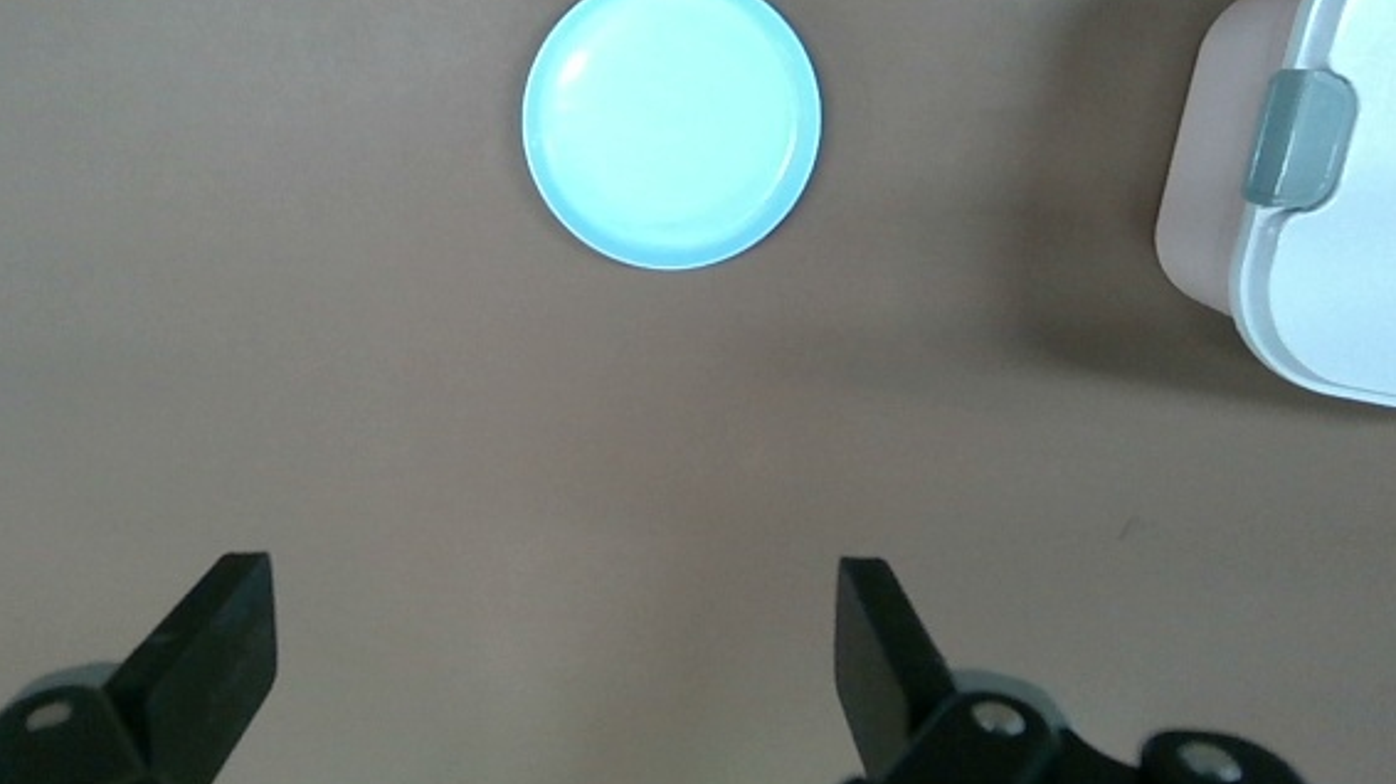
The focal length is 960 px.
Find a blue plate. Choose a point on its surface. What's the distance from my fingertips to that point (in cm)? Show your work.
Where the fingertips would meet: pixel (554, 611), depth ~ 16.4 cm
Blue plate: pixel (674, 119), depth ~ 60.9 cm
Ahead = object depth - fingertip depth = 60.9 - 16.4 = 44.5 cm
Right of the fingertips ~ 4.9 cm
Down from the fingertips ~ -14.5 cm
Straight-line distance = sqrt(ahead**2 + right**2 + down**2) = sqrt(44.5**2 + 4.9**2 + (-14.5)**2) = 47.1 cm
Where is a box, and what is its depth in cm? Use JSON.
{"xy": [1310, 218], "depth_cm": 45.3}
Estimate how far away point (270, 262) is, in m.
0.641
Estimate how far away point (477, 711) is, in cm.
68.4
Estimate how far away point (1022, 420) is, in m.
0.635
